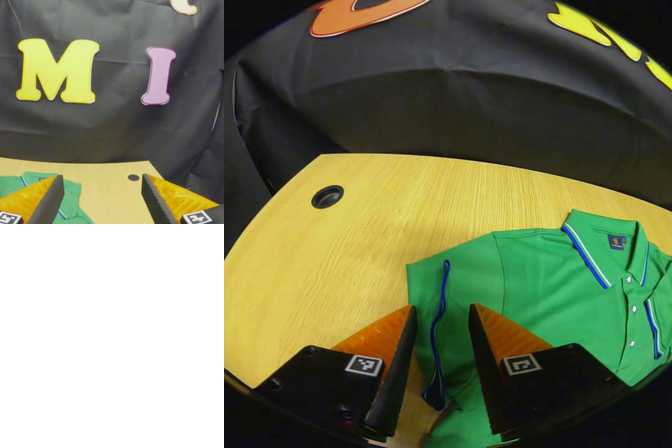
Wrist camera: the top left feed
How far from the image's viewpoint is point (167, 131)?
2.781 ft

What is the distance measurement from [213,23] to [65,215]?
1280 mm

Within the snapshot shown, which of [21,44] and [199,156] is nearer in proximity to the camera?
[21,44]

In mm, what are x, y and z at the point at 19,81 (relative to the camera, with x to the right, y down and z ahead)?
(-409, -150, 655)

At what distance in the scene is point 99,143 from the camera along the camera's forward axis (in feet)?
2.632

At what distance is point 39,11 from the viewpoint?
0.607 metres

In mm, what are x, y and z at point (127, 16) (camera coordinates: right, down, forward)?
(89, -530, 701)

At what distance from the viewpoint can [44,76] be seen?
672mm

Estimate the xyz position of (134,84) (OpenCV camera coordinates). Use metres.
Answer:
(0.104, -0.140, 0.746)

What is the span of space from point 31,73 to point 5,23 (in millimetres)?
338

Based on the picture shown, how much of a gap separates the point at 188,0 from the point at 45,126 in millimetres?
1145

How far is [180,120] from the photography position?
839 mm

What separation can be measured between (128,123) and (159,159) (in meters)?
0.330

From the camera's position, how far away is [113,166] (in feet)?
2.713

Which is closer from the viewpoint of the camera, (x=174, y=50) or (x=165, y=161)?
(x=174, y=50)

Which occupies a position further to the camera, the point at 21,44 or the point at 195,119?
the point at 195,119

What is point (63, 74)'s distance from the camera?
68.7cm

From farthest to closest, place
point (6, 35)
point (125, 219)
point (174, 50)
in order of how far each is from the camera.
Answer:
point (174, 50), point (6, 35), point (125, 219)

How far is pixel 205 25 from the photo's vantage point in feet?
2.408

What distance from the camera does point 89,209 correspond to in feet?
1.653

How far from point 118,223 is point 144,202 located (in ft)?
0.506

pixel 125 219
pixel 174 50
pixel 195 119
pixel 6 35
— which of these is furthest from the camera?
pixel 195 119

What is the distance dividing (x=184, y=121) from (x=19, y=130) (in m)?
0.833
